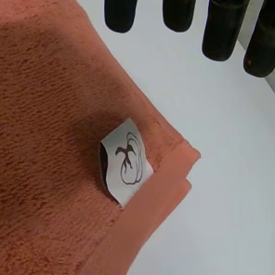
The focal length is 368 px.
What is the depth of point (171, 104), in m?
0.29
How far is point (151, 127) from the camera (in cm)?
22.5
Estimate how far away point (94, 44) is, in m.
0.23
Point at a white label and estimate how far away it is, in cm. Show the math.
Pixel: (123, 163)
Opposite edges: (113, 130), (134, 194)
Span in the image = √((134 - 113)² + (194 - 130)²) = 67 px
True span ≈ 3.4 cm
Depth = focal length × true span / span in the image = 368 × 3.4 / 67 = 18.7 cm
